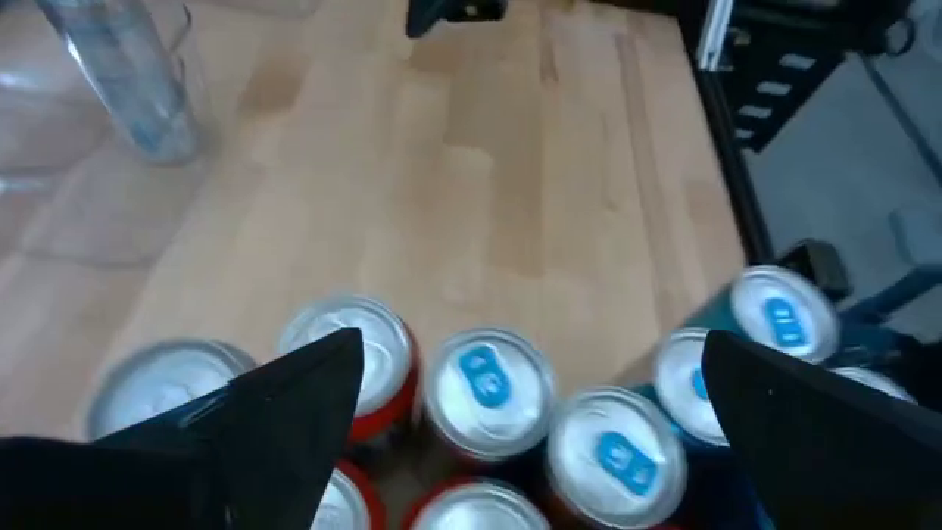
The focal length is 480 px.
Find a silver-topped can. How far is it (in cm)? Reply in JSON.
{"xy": [770, 306], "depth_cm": 22.8}
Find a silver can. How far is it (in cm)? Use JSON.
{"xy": [476, 505], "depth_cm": 17.4}
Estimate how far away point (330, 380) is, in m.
0.090
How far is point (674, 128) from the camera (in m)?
0.515
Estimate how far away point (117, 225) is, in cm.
34.6
